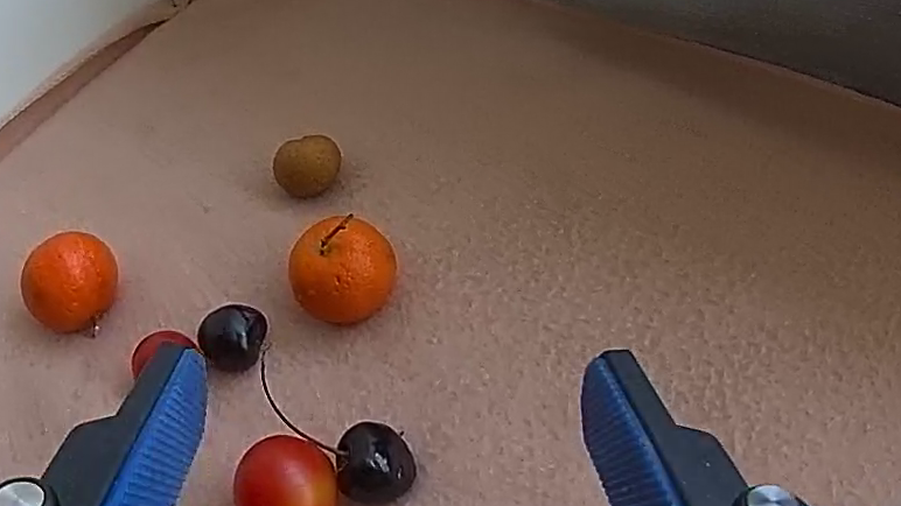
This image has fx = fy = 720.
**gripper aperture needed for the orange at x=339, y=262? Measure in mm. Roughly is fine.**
36 mm

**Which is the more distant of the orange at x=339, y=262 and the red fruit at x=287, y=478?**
The orange

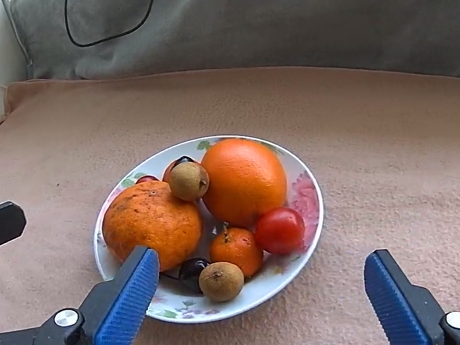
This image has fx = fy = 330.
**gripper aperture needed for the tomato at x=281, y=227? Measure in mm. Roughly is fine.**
33 mm

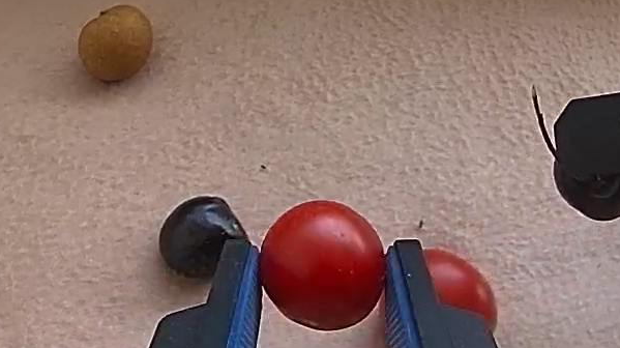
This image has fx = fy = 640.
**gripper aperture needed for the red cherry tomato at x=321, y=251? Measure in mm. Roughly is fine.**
23 mm

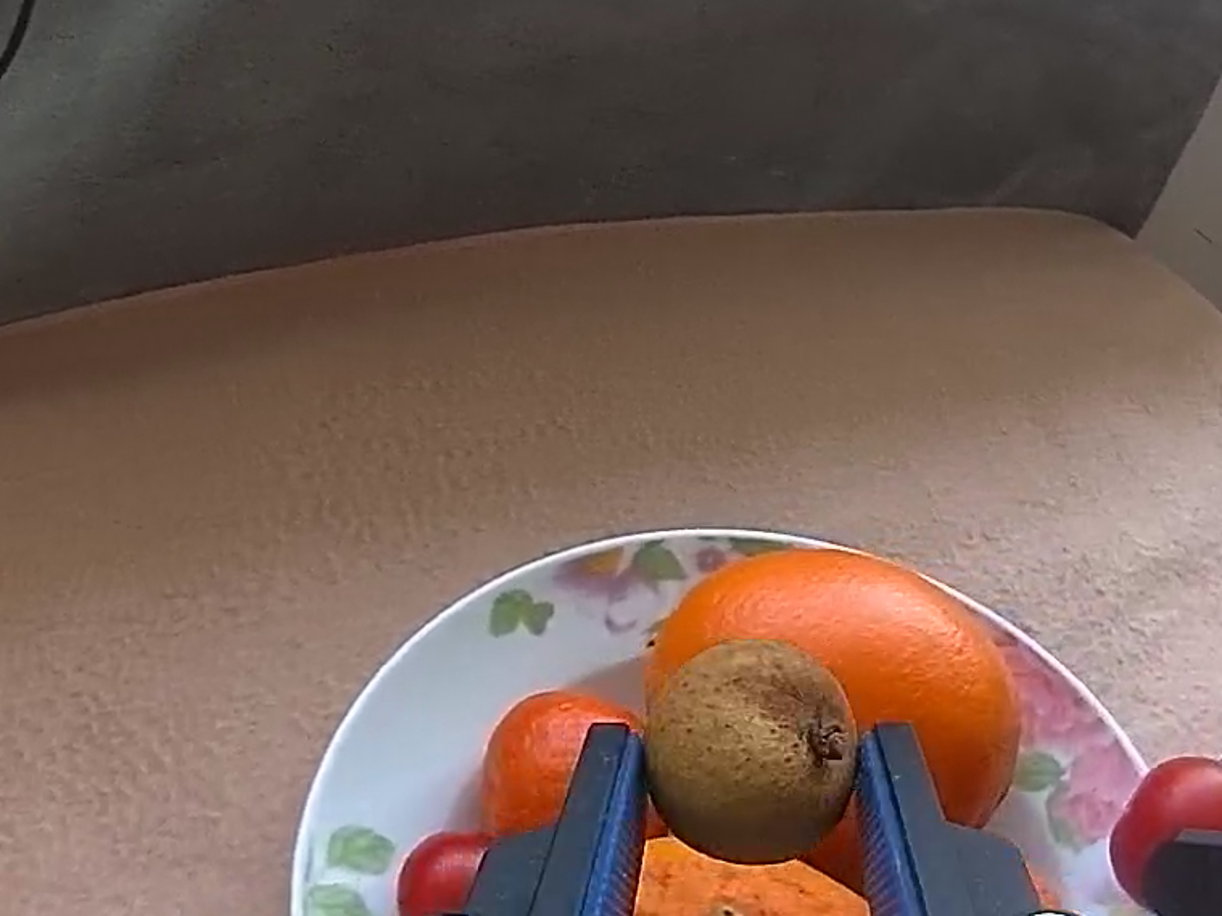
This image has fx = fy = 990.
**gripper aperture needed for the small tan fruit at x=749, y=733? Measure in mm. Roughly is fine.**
24 mm

